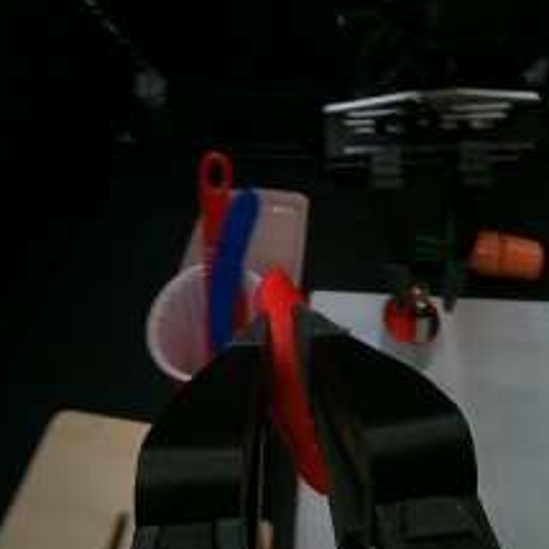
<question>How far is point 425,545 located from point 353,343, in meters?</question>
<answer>I get 0.046m.</answer>
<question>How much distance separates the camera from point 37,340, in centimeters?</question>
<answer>I'd estimate 53.4cm.</answer>
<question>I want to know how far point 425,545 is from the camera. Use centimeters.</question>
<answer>Maybe 6.7cm.</answer>
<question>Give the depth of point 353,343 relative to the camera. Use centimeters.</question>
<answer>Its depth is about 10.8cm.</answer>
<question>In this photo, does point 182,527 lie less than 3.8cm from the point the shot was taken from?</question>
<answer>nope</answer>
